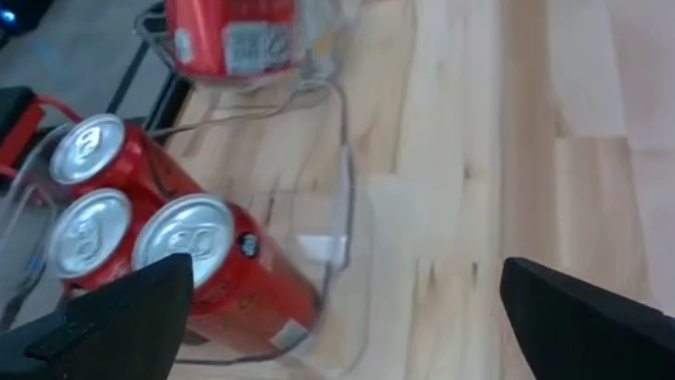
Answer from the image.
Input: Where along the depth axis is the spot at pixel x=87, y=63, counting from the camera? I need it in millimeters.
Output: Roughly 2389 mm.
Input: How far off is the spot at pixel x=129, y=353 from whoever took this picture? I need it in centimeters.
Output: About 7.5 cm from the camera.
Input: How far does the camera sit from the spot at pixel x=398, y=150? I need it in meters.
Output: Looks like 0.361 m.
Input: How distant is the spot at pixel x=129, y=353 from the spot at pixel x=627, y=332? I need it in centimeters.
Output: Estimated: 8.2 cm.
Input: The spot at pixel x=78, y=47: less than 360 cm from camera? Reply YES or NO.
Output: YES
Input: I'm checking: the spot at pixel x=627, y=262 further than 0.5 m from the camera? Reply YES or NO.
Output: NO
